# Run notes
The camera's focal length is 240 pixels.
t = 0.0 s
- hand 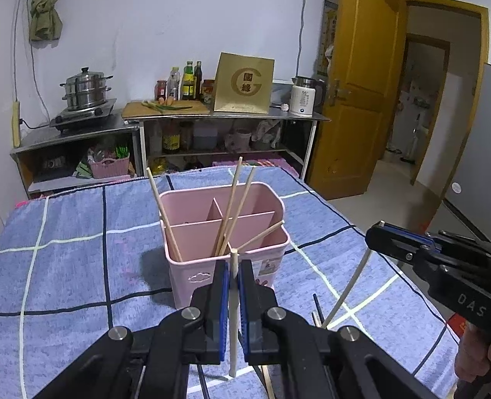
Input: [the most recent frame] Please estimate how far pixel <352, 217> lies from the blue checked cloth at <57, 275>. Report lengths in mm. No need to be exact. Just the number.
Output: 1908
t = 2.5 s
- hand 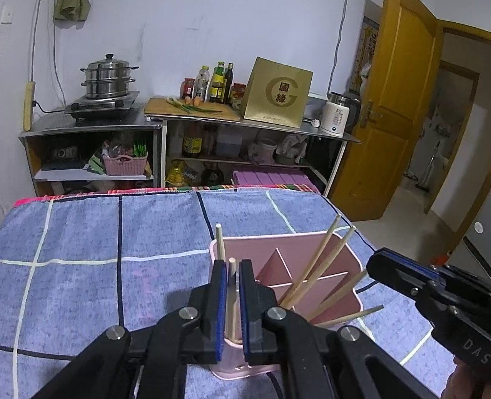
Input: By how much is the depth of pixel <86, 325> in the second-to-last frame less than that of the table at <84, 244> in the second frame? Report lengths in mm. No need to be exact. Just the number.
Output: 86
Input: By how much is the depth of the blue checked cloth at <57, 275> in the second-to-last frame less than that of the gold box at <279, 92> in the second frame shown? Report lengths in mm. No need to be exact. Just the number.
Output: 750
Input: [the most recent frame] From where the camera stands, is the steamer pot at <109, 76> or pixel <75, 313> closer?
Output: pixel <75, 313>
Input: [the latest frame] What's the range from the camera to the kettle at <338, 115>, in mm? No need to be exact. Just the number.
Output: 1180
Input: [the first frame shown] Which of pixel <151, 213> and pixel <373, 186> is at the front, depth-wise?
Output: pixel <151, 213>
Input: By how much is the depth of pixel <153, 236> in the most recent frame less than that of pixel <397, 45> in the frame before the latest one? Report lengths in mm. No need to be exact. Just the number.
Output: 935
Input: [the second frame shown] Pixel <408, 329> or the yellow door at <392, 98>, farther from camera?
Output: yellow door at <392, 98>
